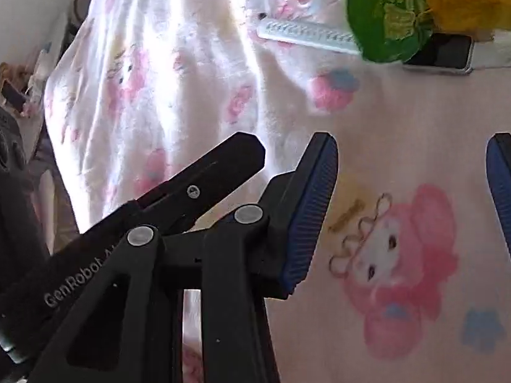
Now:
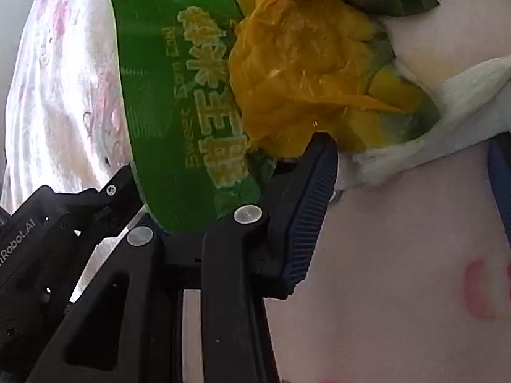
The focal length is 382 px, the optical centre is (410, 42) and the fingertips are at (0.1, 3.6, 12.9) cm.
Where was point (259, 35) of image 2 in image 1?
out of view
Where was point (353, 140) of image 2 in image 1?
[495, 22]
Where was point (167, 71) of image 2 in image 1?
out of view
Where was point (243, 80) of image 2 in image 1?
out of view
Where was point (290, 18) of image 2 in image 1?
out of view
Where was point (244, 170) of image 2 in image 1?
[409, 32]
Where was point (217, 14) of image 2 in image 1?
out of view
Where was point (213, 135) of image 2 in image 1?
[394, 4]
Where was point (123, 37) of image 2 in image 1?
out of view
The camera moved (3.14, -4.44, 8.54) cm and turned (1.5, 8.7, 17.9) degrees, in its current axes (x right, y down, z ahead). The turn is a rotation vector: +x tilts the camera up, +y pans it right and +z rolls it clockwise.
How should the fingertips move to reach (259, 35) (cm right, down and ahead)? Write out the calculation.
Match in image 1: out of view, so can't triangulate
Depth by eye ~ 11.8 cm
Right of the camera ~ -4.9 cm
Down from the camera ~ -0.2 cm
Offset = (right, down, depth) - fingertips = (-4.9, -0.2, 11.8) - (0.1, 3.6, 12.9) = (-5.0, -3.8, -1.1) cm
Would closing now pinch that exact spot? no
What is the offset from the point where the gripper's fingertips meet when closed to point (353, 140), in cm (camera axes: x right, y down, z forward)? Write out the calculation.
Match in image 1: (495, 22)
Lens distortion: small
Without the rotation = (495, 22) rotated by (-1.5, -8.7, -17.9) degrees = (428, 16)
Disparity in y = 16 - 140 = -124 px
Pixels from centre = 16 - 42 = -26 px
Depth = (focal length * move down - pixels from centre * move ahead) / disparity = (382 * (-4.44) - (-26) * 8.54) / (-124) = (-1696.08 - (-222.04)) / (-124) = -1474.04 / (-124) = 11.9 cm
Right of the camera = (x - centre x) * depth / focal length = (353 - 410) * 11.9 / 382 = -1.8 cm
Down from the camera = (y - centre y) * depth / focal length = (140 - 42) * 11.9 / 382 = 3.1 cm
Offset = (right, down, depth) - fingertips = (-1.8, 3.1, 11.9) - (0.1, 3.6, 12.9) = (-1.9, -0.5, -1.0) cm
Would closing now pinch that exact spot? yes
